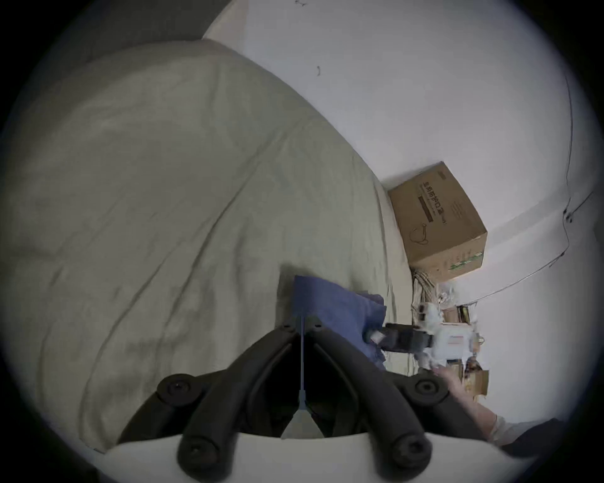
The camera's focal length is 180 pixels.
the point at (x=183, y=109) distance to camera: 7.8 in
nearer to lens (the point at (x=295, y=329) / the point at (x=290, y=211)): The point at (x=295, y=329)
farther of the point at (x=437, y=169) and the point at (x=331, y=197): The point at (x=437, y=169)
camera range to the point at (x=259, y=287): 7.9 in
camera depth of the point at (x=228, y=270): 7.1 in
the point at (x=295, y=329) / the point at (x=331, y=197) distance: 15.0 in
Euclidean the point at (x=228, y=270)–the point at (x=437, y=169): 53.9 in
